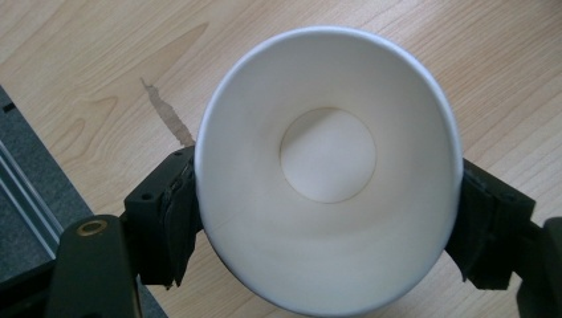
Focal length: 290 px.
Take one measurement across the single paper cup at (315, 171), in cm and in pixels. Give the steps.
Actual size ≈ 7.5 cm
Endpoints: (195, 171), (461, 171)
Size in the image = 461 − 195 = 266 px
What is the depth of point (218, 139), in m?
0.088
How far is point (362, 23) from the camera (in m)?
0.169
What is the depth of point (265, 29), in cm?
17.2
